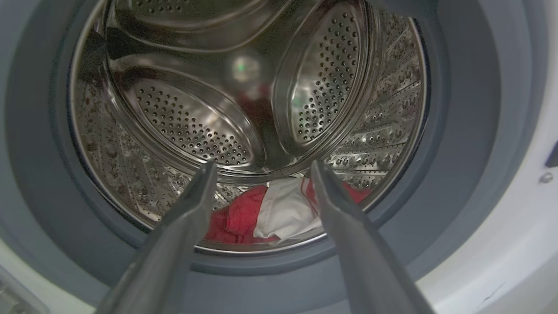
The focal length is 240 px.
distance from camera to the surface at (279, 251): 0.312 meters.
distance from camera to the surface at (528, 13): 0.109 meters.
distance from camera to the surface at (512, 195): 0.174 meters.
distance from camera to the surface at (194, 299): 0.222 meters.
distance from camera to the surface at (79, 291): 0.181 meters.
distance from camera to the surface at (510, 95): 0.146 meters.
